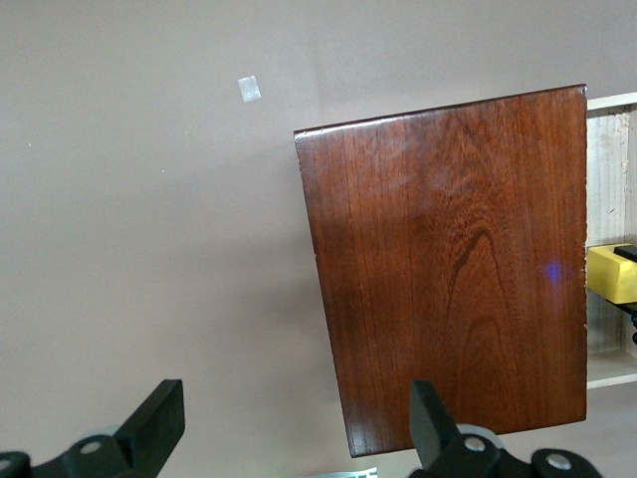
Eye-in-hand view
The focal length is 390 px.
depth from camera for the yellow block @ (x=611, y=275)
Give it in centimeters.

40.6 centimeters

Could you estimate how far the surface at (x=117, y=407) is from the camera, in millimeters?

627 millimeters

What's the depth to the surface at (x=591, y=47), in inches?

20.2 inches

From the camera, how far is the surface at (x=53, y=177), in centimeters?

54.0 centimeters

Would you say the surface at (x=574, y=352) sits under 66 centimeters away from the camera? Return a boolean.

True

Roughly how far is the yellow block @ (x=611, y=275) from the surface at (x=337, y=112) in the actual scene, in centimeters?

37.7 centimeters

